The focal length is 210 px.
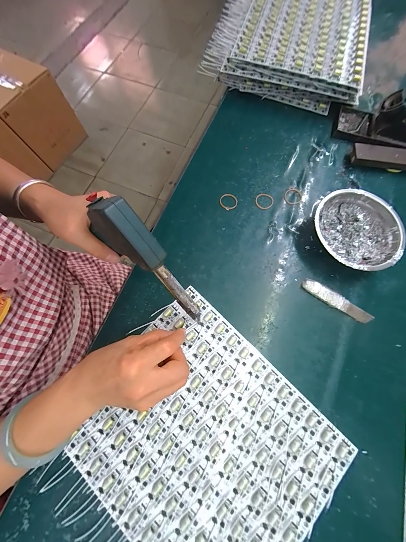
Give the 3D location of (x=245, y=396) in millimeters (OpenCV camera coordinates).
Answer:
(56, 161, 276)

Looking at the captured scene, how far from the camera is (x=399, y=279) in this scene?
318 mm

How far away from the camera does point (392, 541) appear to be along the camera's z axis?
9.51 inches

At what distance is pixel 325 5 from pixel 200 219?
2.068 feet

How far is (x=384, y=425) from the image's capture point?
26.9cm

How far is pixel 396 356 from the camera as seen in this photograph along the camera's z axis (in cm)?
28.8

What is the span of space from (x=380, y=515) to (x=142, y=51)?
9.222 feet

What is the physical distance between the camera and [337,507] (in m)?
0.250

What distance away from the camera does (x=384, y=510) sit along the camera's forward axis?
248 mm

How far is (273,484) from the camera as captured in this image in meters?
0.253

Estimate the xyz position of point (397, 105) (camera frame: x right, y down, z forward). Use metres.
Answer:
(0.318, -0.271, 0.325)

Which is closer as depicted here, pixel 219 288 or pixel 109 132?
pixel 219 288

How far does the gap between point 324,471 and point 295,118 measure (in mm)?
569

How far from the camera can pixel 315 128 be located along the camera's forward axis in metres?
0.393

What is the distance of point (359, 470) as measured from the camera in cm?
25.6

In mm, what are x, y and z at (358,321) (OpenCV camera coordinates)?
(224, 71, 300)

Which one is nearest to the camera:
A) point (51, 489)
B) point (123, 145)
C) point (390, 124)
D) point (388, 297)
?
point (51, 489)

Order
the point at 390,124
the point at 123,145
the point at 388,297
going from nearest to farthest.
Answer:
the point at 388,297 → the point at 390,124 → the point at 123,145

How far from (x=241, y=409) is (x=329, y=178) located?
15.48 inches

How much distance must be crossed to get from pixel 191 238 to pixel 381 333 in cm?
30.9

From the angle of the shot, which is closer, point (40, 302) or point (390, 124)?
point (40, 302)

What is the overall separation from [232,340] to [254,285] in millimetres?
86
